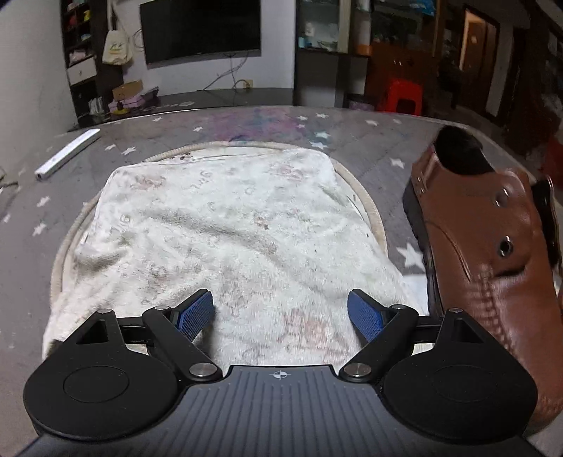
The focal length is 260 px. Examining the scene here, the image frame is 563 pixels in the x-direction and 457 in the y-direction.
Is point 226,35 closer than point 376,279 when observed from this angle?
No

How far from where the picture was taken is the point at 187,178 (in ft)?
0.89

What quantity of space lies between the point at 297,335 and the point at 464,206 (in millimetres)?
132

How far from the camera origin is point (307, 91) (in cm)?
197.0

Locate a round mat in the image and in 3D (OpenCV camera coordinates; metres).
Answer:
[369, 210], at (0.083, -0.019, 0.231)

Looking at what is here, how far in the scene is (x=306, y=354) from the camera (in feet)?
0.44

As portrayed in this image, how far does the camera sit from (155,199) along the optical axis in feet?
0.79

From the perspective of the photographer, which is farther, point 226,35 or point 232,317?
point 226,35

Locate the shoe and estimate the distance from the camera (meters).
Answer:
[485, 253], 0.119 meters

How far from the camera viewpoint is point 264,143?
0.33 m

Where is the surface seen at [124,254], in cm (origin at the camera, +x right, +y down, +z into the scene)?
(-12.7, 1.9, 18.7)

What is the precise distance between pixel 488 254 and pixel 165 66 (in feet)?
8.15

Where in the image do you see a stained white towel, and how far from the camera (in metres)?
(218,231), 0.207 metres

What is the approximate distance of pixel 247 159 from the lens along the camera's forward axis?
298mm

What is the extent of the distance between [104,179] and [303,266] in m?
0.27

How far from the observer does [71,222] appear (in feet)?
0.71

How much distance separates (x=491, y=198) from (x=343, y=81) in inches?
79.70

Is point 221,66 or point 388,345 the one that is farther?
point 221,66

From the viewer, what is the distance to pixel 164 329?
80mm

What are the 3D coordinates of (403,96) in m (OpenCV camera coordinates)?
(0.971, -1.059, 1.694)
